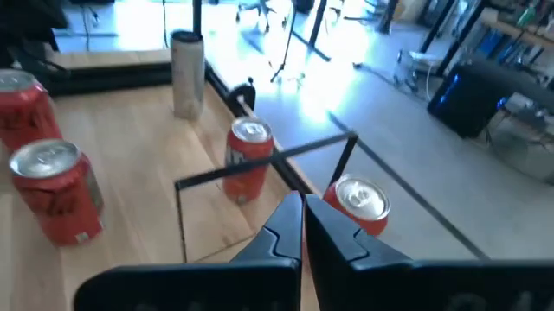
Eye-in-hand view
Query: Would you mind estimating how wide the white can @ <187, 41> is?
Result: 2 inches
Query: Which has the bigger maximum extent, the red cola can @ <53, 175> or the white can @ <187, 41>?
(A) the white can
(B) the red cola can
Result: A
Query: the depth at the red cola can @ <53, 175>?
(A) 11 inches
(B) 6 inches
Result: A
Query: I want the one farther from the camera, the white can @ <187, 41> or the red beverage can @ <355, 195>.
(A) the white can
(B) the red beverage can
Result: A
